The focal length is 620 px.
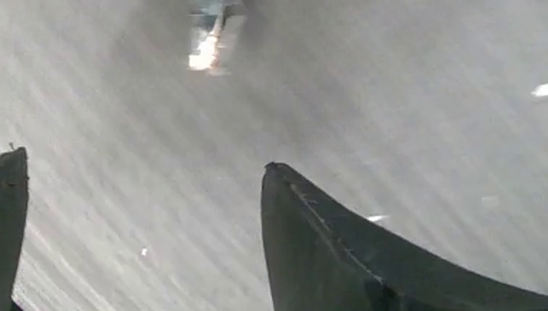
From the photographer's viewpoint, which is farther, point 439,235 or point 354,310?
point 439,235

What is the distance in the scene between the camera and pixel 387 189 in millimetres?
203

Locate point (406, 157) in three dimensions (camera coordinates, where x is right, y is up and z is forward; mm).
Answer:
(38, 0, 198)

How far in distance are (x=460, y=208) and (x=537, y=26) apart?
0.06 metres

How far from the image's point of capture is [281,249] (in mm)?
134

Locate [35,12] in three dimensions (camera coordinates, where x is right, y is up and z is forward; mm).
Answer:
(-75, 45, 183)

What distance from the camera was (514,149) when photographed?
19.6 cm

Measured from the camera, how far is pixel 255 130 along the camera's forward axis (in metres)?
0.20

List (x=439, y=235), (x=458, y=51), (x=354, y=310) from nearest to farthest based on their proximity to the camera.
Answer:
(x=354, y=310)
(x=458, y=51)
(x=439, y=235)

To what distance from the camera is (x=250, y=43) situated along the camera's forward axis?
185 mm

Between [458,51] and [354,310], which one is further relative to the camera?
[458,51]

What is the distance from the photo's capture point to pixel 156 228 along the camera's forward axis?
0.21 metres

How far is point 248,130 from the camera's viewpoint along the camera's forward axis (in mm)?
197

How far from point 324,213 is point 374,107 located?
8.8cm

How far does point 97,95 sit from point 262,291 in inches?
3.46

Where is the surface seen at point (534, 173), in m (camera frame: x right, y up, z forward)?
(0.074, -0.004, 0.199)

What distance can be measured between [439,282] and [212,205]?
0.13 meters

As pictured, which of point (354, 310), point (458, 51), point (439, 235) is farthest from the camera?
point (439, 235)

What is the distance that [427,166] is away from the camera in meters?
0.20

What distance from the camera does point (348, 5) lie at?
18.0 cm

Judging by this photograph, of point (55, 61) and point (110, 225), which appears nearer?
point (55, 61)
